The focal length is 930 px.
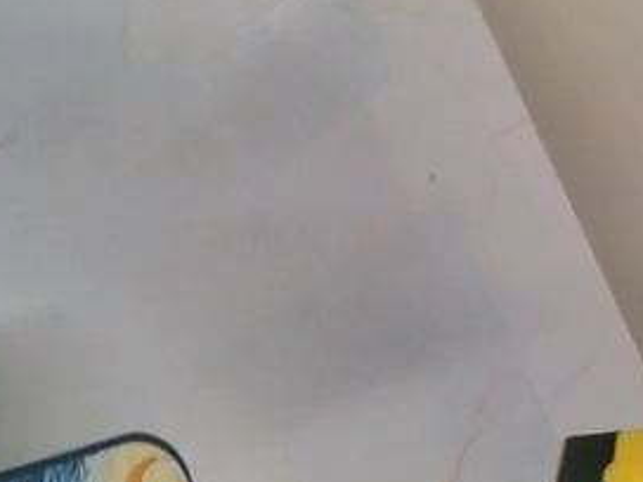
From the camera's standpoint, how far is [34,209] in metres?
0.36

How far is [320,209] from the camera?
1.532 feet

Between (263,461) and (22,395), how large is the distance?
9.8 cm

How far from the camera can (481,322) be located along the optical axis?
516mm

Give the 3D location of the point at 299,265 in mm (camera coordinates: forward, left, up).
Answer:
(438, 9, -12)

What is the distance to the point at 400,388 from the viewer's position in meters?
0.45

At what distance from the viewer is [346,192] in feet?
1.59

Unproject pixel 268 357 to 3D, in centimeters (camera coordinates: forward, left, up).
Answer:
(40.0, 2.2, -5.0)

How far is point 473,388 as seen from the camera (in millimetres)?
484

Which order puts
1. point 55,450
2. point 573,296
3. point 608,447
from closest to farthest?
point 608,447, point 55,450, point 573,296

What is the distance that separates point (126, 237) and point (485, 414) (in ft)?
0.69

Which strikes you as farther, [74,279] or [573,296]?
[573,296]

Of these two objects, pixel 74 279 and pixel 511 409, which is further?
pixel 511 409

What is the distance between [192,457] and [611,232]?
1.388ft

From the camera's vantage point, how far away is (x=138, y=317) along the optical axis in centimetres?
36.6

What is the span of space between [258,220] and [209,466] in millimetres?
122

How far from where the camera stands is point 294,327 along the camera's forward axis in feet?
1.37

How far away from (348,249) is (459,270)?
8.7 cm

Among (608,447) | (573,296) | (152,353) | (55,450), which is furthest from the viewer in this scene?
(573,296)

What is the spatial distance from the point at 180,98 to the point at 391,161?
0.452ft

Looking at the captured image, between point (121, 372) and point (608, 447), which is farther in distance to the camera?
point (121, 372)

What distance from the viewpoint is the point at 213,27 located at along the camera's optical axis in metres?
0.47

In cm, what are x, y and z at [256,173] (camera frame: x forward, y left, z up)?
(44.6, 2.9, 3.1)
